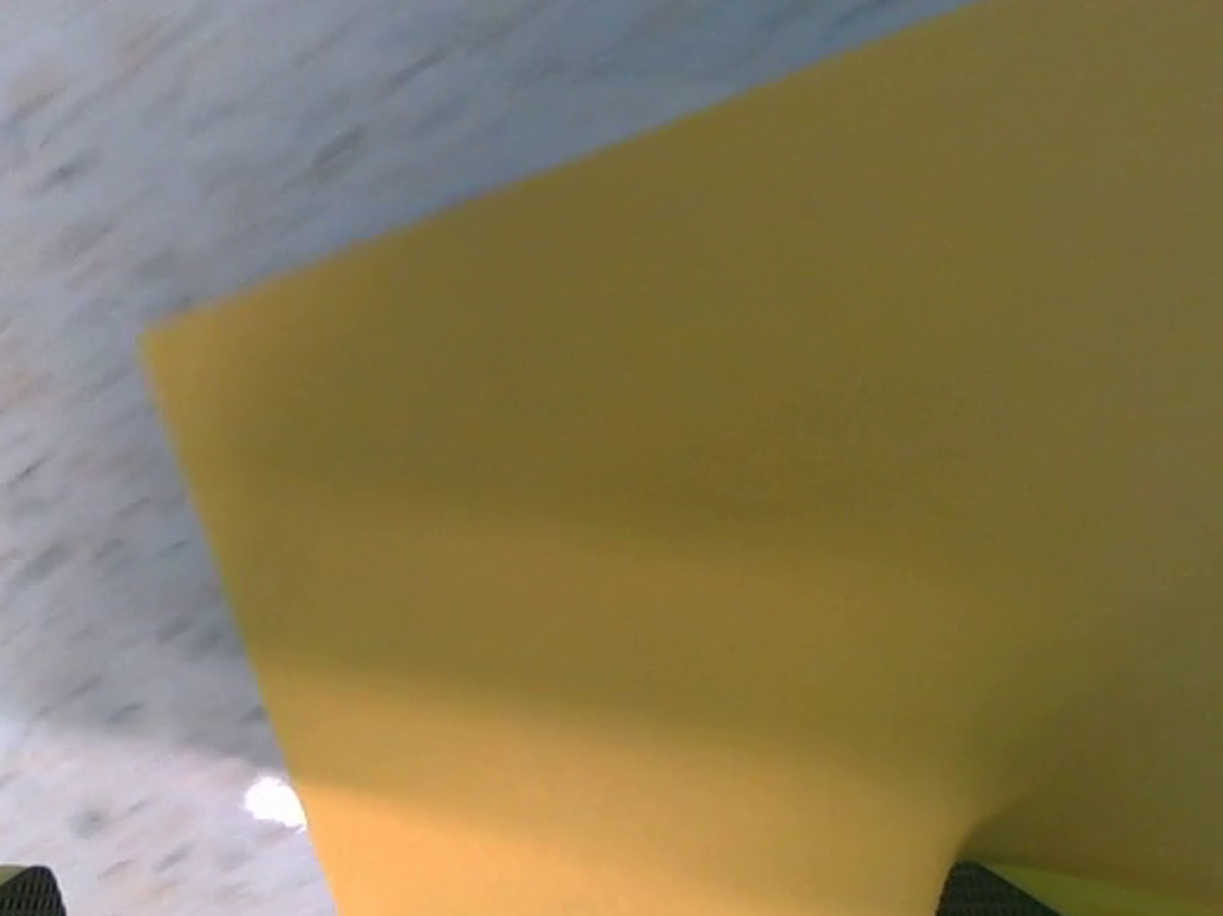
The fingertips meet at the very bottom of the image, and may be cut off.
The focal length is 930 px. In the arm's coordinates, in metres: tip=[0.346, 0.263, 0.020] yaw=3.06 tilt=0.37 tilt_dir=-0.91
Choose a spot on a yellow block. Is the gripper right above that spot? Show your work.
Yellow block: at (697, 513)
Where the gripper would land: (529, 851)
Offset right in the picture ≈ 0.018 m
Offset up in the picture ≈ 0.040 m
Picture right, in the arm's axes = (cos(yaw), sin(yaw)) = (cos(3.06), sin(3.06)) = (-0.997, 0.082)
Picture up, in the arm's axes = (-sin(yaw), cos(yaw)) = (-0.082, -0.997)
Move = offset right * picture right + offset up * picture up = 0.018 * (-0.997, 0.082) + 0.040 * (-0.082, -0.997) = (-0.021, -0.038) m
Goal = tip + move = (0.346, 0.263) + (-0.021, -0.038) = (0.325, 0.225) m
Distance to move = sqrt((-0.021)^2 + (-0.038)^2) = 0.043 m
Lined up (within 0.02 m)? 0.043 >= 0.02, so no
